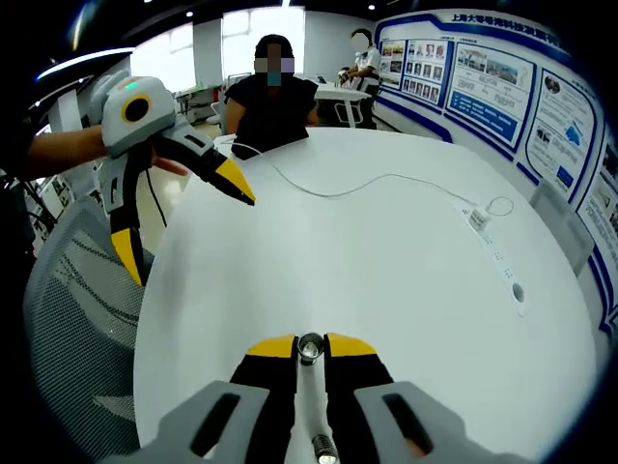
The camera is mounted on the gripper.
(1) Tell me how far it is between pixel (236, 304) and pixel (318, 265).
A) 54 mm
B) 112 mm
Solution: B
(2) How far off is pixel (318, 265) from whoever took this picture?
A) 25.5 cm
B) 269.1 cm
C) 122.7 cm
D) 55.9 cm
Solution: A
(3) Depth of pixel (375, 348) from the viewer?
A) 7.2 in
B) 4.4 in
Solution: A
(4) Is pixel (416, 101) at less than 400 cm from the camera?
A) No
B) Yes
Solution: B
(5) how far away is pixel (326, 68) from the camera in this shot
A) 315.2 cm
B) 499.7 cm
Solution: A
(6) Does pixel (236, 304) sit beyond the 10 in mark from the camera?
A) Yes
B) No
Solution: B
